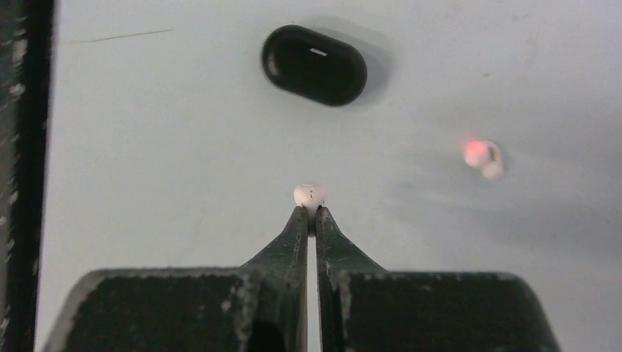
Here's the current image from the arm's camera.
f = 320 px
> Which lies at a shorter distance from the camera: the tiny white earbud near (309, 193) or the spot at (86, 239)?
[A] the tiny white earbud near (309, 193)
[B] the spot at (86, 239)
A
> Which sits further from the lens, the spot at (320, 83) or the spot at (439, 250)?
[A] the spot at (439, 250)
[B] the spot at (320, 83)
A
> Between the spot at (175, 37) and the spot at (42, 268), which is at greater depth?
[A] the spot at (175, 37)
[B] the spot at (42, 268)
B
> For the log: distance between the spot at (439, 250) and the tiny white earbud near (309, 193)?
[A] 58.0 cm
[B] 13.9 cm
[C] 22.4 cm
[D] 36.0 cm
B
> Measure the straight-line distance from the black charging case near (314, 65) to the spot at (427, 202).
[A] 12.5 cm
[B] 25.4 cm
A
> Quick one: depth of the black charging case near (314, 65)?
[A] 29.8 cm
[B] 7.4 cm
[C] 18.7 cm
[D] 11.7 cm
C
